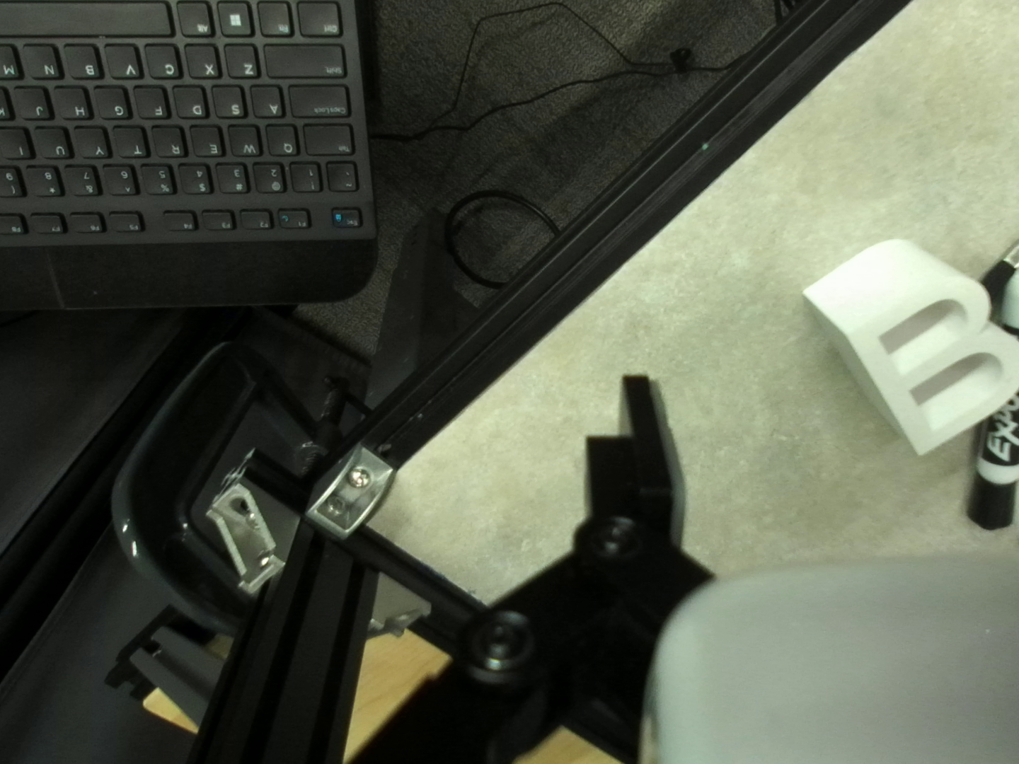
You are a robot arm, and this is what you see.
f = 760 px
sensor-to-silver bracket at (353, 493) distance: 311 mm.
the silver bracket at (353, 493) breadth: 21 mm.
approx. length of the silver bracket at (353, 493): 37 mm.
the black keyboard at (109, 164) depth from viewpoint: 407 mm.
